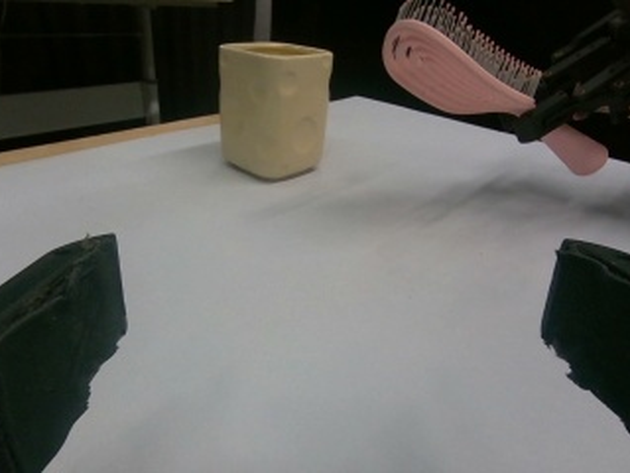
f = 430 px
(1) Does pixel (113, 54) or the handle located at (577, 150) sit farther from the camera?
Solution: pixel (113, 54)
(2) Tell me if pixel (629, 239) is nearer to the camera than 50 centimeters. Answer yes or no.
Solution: yes
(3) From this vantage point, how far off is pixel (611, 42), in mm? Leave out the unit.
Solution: 330
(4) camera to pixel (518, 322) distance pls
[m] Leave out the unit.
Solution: 0.254
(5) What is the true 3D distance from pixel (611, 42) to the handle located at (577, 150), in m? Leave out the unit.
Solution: 0.081
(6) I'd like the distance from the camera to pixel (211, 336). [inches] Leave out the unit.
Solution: 8.6
